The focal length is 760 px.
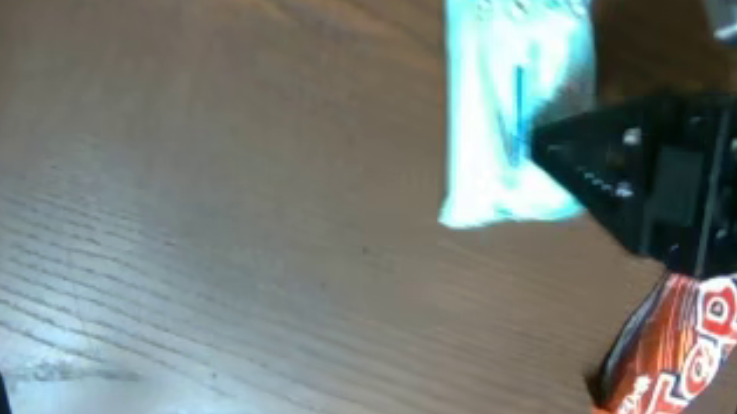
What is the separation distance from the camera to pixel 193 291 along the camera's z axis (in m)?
0.368

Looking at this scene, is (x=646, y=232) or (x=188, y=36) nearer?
(x=646, y=232)

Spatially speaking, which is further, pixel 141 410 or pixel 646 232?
pixel 141 410

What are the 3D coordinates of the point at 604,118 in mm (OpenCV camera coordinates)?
(97, -37, 312)

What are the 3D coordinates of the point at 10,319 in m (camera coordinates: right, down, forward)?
(-0.166, 0.051, 0.355)

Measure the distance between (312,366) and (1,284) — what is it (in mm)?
151

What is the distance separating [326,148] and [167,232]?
0.280 feet

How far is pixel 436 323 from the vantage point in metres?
0.394

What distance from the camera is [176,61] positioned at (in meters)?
0.350

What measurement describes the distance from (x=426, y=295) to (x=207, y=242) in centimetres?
11.3

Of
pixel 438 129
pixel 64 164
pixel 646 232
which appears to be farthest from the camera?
pixel 438 129

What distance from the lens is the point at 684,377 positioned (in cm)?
39.7

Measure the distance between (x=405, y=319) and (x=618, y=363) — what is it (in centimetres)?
11.9

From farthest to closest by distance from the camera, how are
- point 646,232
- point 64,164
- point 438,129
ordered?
point 438,129 → point 64,164 → point 646,232

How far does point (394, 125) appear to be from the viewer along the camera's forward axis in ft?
1.227

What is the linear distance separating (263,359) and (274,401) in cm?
2.2

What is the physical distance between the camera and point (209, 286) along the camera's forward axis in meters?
0.370

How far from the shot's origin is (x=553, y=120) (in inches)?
14.14

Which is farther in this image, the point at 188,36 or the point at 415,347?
the point at 415,347

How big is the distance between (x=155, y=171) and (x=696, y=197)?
233mm

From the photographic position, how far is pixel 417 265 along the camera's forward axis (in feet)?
1.271

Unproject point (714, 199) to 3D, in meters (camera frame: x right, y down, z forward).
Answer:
(0.123, -0.003, 0.269)

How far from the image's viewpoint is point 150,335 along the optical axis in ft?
1.208
